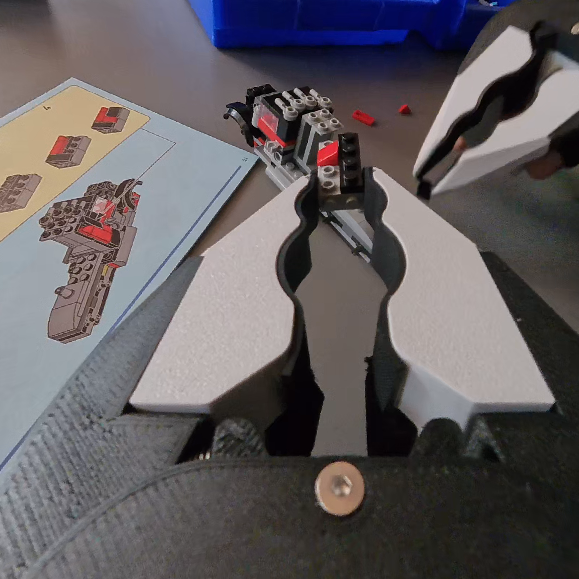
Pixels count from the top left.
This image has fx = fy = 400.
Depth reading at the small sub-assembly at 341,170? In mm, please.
about 135 mm
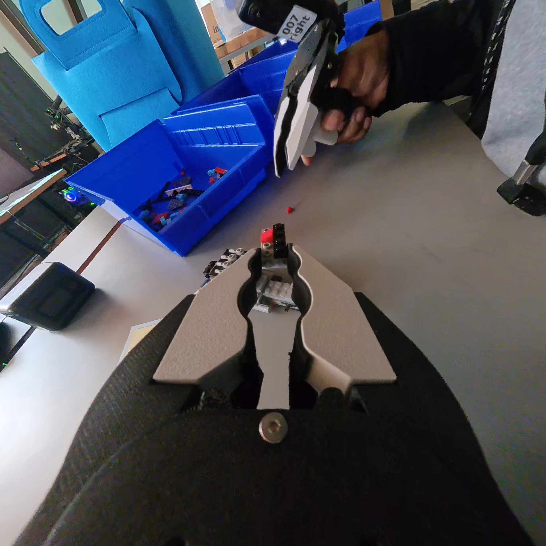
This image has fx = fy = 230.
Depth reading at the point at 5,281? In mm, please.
about 2649 mm
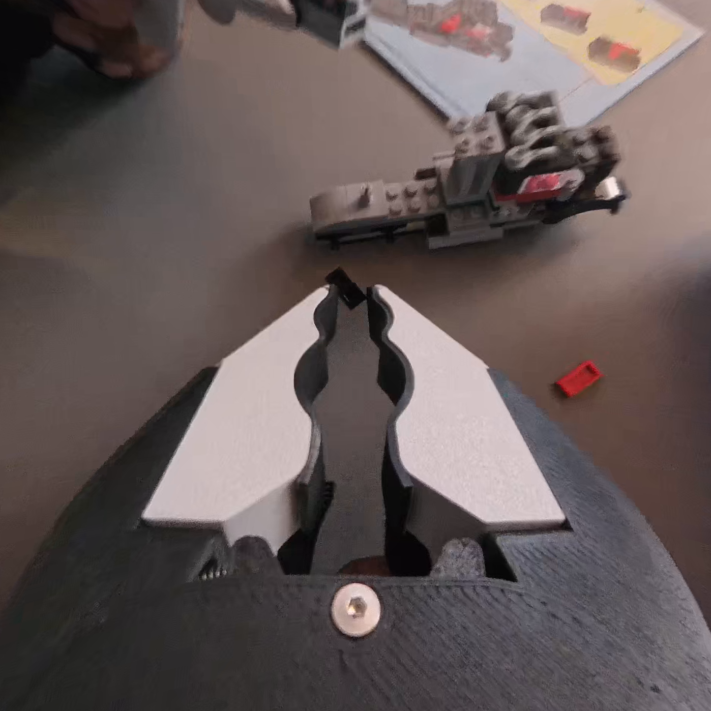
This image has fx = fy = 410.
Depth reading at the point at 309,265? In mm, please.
about 184 mm
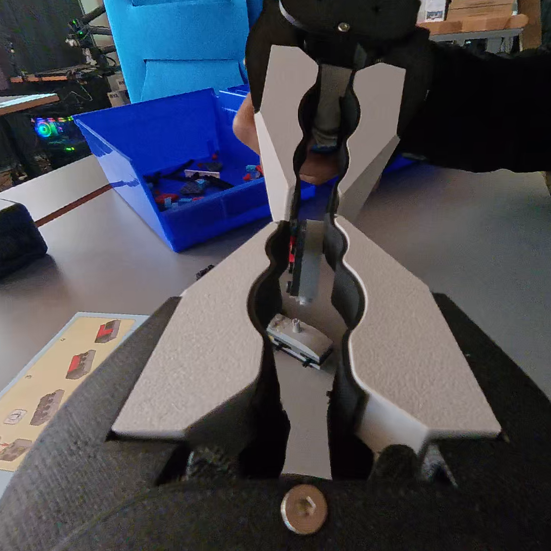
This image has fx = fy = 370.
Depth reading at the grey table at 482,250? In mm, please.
about 326 mm
